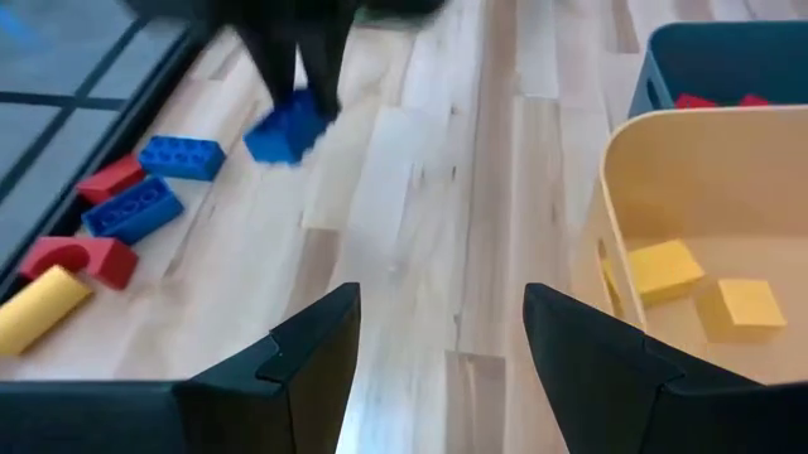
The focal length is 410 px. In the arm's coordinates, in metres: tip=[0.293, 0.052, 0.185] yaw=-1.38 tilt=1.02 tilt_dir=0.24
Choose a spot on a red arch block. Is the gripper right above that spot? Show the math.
Red arch block: pixel (99, 256)
Going straight down, the gripper lands at: (451, 439)
Gap right in the picture ≈ -0.245 m
Gap up in the picture ≈ 0.114 m
Picture right, in the arm's axes = (cos(yaw), sin(yaw)) = (cos(-1.38), sin(-1.38)) = (0.190, -0.982)
Picture up, in the arm's axes = (-sin(yaw), cos(yaw)) = (0.982, 0.190)
Move = gap right × picture right + gap up × picture up = -0.245 × (0.190, -0.982) + 0.114 × (0.982, 0.190) = (0.065, 0.262) m
Target = tip + move = (0.293, 0.052) + (0.065, 0.262) = (0.358, 0.314) m
Length of the move = √(0.065² + 0.262²) = 0.270 m
Lined up (within 0.02 m)? 0.270 ≥ 0.02, so no
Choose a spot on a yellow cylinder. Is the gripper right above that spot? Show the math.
Yellow cylinder: pixel (54, 294)
Going straight down, the gripper lands at: (451, 439)
Gap right in the picture ≈ -0.269 m
Gap up in the picture ≈ 0.088 m
Picture right, in the arm's axes = (cos(yaw), sin(yaw)) = (cos(-1.38), sin(-1.38)) = (0.190, -0.982)
Picture up, in the arm's axes = (-sin(yaw), cos(yaw)) = (0.982, 0.190)
Move = gap right × picture right + gap up × picture up = -0.269 × (0.190, -0.982) + 0.088 × (0.982, 0.190) = (0.035, 0.281) m
Target = tip + move = (0.293, 0.052) + (0.035, 0.281) = (0.328, 0.333) m
Length of the move = √(0.035² + 0.281²) = 0.283 m
Lined up (within 0.02 m)? 0.283 ≥ 0.02, so no
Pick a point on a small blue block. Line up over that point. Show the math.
Small blue block: pixel (144, 207)
Going straight down, the gripper lands at: (451, 439)
Gap right in the picture ≈ -0.238 m
Gap up in the picture ≈ 0.167 m
Picture right, in the arm's axes = (cos(yaw), sin(yaw)) = (cos(-1.38), sin(-1.38)) = (0.190, -0.982)
Picture up, in the arm's axes = (-sin(yaw), cos(yaw)) = (0.982, 0.190)
Move = gap right × picture right + gap up × picture up = -0.238 × (0.190, -0.982) + 0.167 × (0.982, 0.190) = (0.119, 0.265) m
Target = tip + move = (0.293, 0.052) + (0.119, 0.265) = (0.412, 0.317) m
Length of the move = √(0.119² + 0.265²) = 0.290 m
Lined up already (within 0.02 m)? 0.290 ≥ 0.02, so no
